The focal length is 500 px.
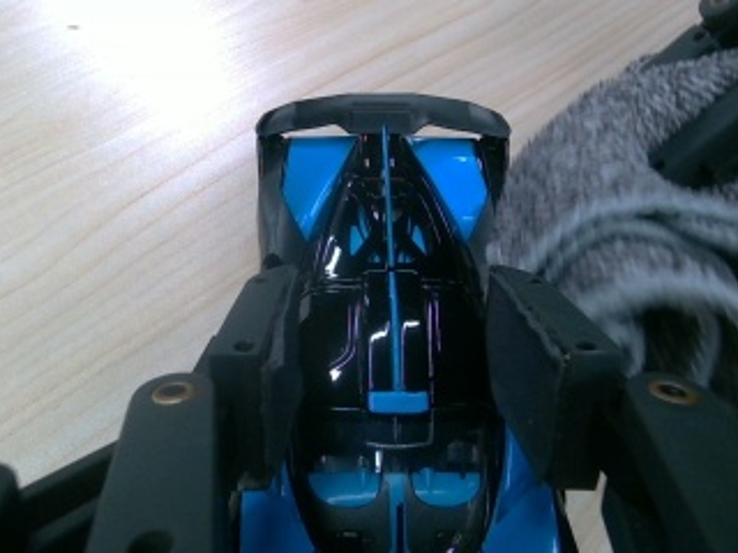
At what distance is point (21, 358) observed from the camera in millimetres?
131

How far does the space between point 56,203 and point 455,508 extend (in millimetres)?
151

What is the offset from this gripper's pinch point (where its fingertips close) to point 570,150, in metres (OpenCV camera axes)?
(0.043, -0.037, 0.006)

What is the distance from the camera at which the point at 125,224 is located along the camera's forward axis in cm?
15.5

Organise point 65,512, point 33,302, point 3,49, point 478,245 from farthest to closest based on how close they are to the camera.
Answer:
point 3,49 → point 33,302 → point 478,245 → point 65,512

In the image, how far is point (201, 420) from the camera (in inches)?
2.42

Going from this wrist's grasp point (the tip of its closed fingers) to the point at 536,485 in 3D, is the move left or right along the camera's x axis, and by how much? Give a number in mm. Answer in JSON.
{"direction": "right", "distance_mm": 24}

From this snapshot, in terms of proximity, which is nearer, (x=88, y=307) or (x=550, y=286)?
(x=550, y=286)

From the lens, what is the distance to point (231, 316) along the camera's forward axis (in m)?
0.08

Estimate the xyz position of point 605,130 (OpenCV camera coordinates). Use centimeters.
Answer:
(5.7, -3.5, 12.2)

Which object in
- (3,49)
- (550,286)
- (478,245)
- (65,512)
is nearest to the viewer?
(65,512)

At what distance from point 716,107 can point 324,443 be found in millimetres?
124

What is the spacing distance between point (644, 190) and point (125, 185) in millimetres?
150

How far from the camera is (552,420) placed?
0.07 metres

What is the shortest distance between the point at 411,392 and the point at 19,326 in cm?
11.6

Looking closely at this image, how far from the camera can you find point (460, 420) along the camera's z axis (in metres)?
0.09

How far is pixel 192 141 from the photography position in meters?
0.17

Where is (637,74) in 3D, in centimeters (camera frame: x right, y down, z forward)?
(7.1, -5.3, 13.4)

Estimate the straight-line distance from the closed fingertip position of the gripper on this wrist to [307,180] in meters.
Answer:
0.04

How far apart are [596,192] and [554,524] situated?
0.220 ft

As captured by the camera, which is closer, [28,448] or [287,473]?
[287,473]

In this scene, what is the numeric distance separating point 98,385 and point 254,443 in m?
0.08

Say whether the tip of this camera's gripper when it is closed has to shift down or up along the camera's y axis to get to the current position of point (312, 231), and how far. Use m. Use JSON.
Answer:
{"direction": "up", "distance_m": 0.018}

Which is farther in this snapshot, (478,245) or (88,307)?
(88,307)

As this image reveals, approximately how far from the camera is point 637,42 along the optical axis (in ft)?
0.70

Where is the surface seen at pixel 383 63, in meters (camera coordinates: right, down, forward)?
(0.006, -0.085, 0.200)

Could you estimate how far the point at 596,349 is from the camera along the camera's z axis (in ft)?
0.23
